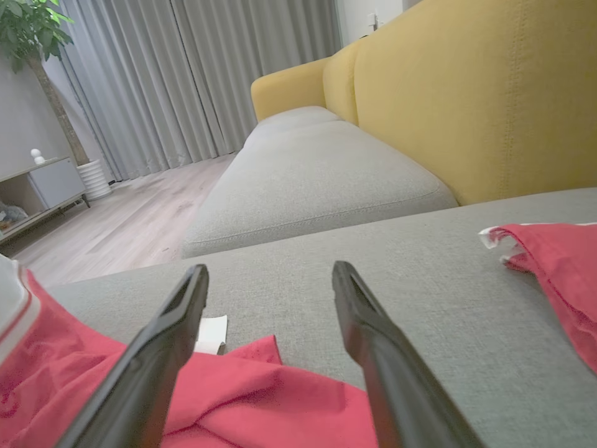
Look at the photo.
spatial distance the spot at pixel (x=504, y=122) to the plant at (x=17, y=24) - 3.5m
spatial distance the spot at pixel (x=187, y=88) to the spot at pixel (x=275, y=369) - 3.8m
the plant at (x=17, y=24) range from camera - 2.3m
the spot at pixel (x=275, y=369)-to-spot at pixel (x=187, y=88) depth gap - 3.2m
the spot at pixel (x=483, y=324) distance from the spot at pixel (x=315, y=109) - 2.1m
